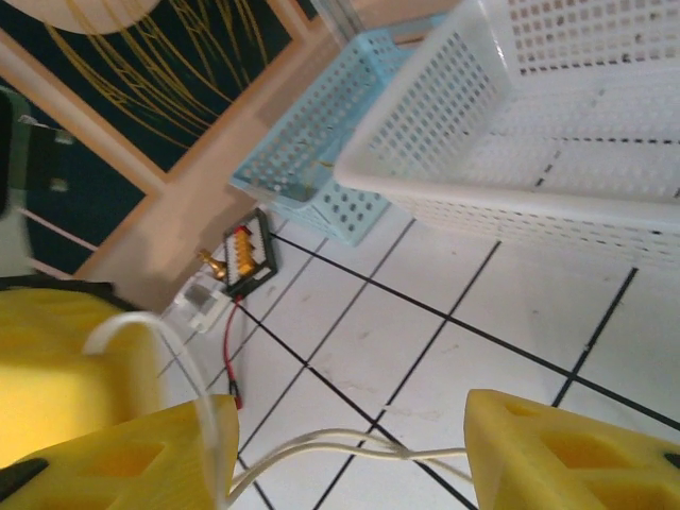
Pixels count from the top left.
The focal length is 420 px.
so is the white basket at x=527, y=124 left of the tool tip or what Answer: No
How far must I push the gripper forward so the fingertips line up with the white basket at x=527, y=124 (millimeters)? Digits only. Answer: 358
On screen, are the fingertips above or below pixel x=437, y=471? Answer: Above
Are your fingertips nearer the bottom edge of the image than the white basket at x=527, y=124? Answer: Yes
